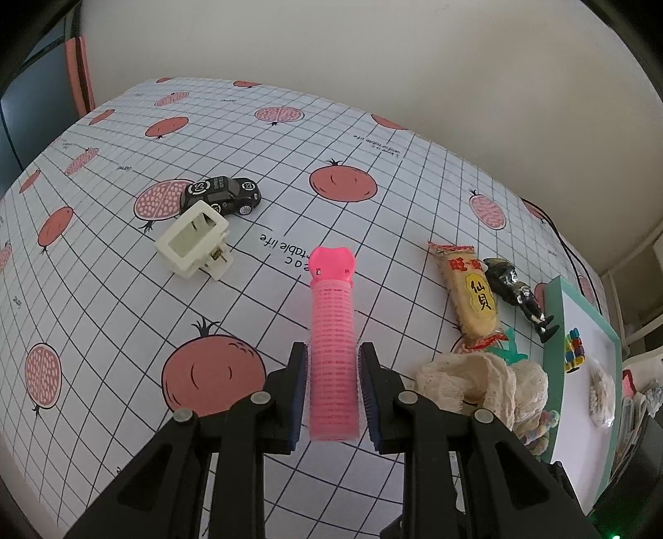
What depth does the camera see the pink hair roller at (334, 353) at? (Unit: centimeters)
11.0 cm.
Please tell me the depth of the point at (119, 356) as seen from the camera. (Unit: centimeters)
13.2 cm.
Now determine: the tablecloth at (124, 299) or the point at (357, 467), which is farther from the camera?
The tablecloth at (124, 299).
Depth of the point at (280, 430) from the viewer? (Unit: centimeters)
6.6 cm.
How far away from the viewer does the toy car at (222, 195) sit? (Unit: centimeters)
18.5 cm.
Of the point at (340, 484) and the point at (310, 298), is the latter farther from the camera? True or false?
True.
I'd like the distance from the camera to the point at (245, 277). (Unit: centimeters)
18.1 cm.
